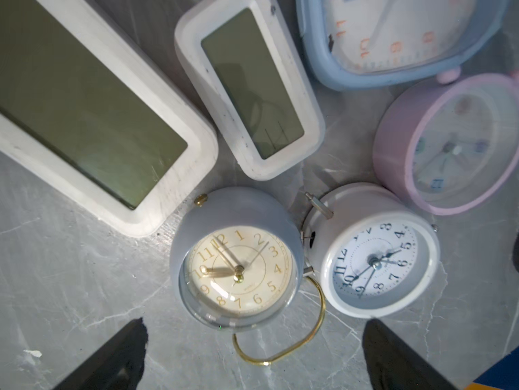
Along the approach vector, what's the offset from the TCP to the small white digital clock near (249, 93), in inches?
Approx. 2.8 in.

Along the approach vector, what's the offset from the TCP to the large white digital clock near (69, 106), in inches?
Approx. 1.7 in.

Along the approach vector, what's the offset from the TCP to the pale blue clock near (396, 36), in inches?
Approx. 3.1 in.

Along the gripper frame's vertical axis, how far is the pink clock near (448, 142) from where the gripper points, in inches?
Up by 2.0 in.

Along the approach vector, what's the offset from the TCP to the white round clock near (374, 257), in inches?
Approx. 2.6 in.

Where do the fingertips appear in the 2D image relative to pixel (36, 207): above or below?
Below.

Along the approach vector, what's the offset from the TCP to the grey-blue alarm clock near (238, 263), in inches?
Approx. 1.9 in.

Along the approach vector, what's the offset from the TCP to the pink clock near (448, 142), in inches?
Approx. 3.7 in.

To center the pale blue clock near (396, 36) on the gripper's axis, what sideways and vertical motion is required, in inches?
Right by 2.8 in, then up by 4.2 in.

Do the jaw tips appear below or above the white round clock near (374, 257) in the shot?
Below.

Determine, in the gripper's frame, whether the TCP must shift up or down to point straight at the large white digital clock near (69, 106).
Up.

